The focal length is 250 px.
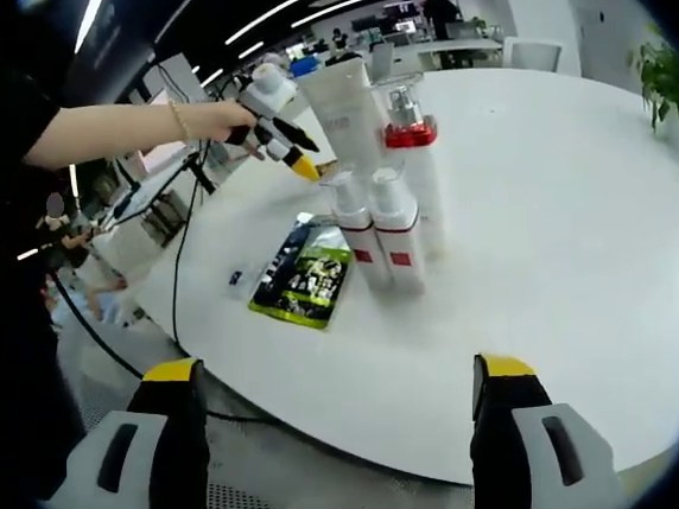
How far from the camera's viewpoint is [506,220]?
22.8 centimetres

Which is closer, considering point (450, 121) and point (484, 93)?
point (450, 121)

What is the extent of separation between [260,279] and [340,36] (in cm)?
558.7

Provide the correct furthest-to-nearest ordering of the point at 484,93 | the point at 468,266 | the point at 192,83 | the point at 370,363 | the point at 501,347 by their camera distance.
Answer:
the point at 192,83 > the point at 484,93 > the point at 468,266 > the point at 370,363 > the point at 501,347

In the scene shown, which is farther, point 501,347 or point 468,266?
point 468,266

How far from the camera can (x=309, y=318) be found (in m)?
0.243

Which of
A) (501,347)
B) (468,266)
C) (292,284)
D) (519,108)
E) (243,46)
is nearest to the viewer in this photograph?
(501,347)

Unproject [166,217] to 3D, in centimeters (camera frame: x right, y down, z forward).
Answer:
(-110.2, -23.1, 132.4)

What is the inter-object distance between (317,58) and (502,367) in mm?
3006

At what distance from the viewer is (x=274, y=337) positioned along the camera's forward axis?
246 millimetres

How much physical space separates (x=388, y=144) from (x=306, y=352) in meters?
0.192

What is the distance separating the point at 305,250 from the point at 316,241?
0.018m

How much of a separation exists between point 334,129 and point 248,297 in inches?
8.77

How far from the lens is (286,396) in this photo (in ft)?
0.644

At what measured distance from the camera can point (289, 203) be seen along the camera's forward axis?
1.380 ft

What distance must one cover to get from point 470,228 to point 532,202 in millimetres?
93

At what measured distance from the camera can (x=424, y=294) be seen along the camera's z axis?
215mm

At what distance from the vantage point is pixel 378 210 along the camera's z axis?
162 mm

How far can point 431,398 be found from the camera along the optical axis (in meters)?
0.155

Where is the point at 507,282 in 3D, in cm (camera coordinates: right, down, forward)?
(14.9, 2.6, 18.6)

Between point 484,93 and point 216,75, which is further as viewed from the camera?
point 216,75

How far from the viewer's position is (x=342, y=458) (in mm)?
160

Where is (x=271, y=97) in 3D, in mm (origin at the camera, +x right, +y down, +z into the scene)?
(-100, -230, 309)
